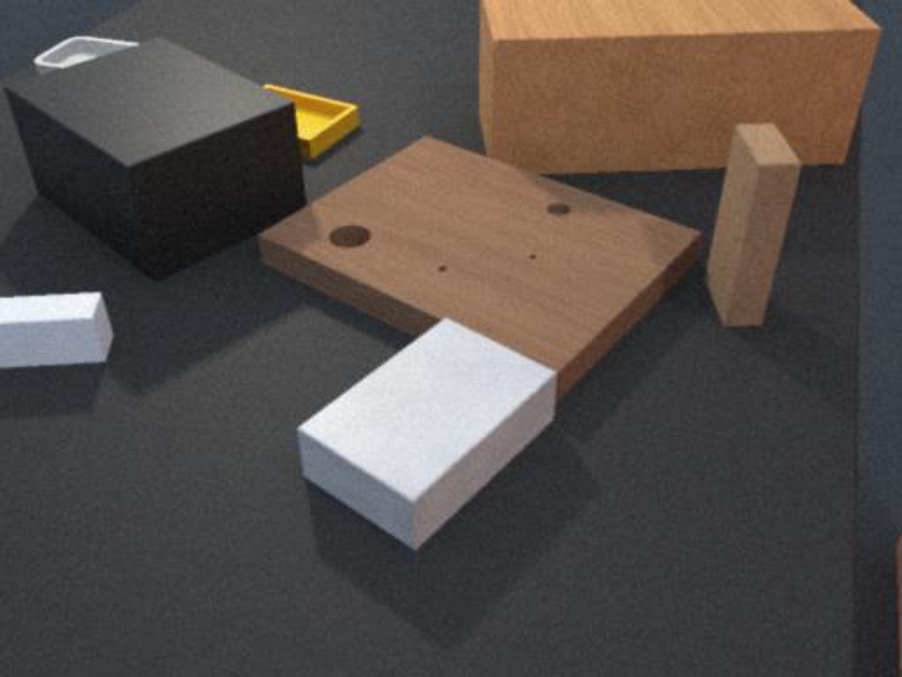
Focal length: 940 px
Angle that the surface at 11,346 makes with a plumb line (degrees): 0
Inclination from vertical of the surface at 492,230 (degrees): 90
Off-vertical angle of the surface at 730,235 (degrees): 0
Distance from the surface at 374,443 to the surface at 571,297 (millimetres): 157
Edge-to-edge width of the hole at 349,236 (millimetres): 25
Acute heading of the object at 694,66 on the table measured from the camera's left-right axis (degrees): 3
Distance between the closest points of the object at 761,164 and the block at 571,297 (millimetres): 13
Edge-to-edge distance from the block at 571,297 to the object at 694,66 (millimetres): 10
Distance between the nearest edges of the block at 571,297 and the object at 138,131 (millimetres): 20
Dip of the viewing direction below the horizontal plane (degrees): 39
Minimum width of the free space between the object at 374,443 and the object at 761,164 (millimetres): 125
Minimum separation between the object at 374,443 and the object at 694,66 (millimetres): 203
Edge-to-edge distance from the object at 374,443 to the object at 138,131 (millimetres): 175
